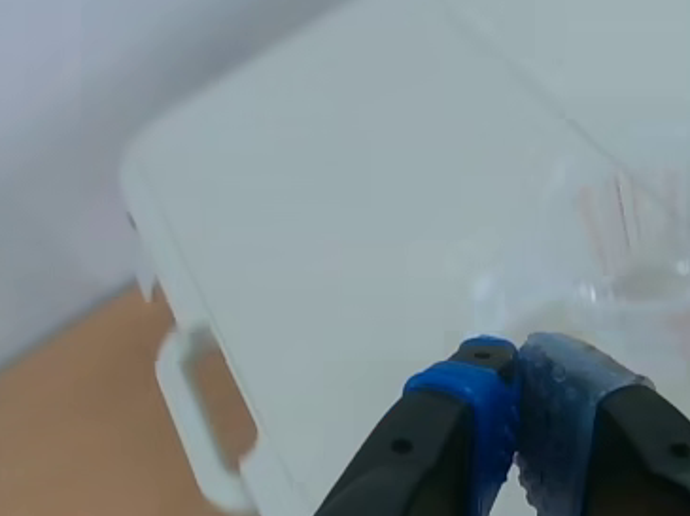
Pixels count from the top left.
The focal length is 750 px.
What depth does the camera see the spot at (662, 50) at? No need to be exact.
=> about 47cm
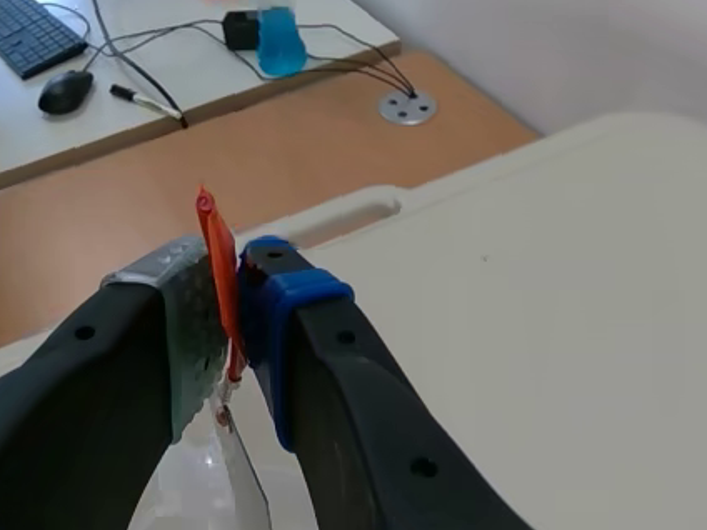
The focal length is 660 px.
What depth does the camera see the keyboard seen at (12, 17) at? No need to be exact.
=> about 104cm
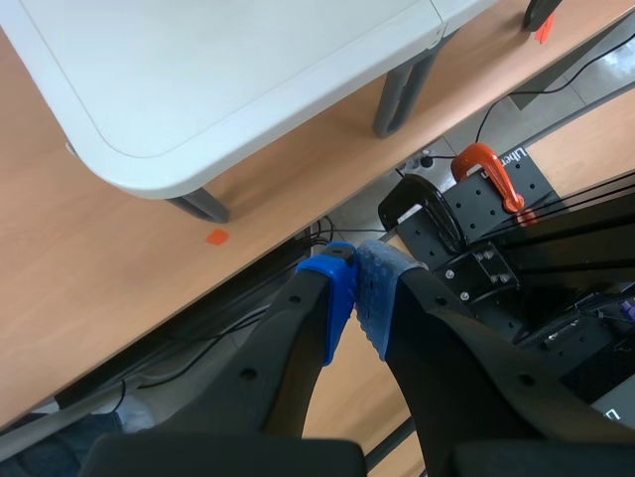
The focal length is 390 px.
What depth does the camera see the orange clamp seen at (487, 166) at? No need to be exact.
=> about 46cm
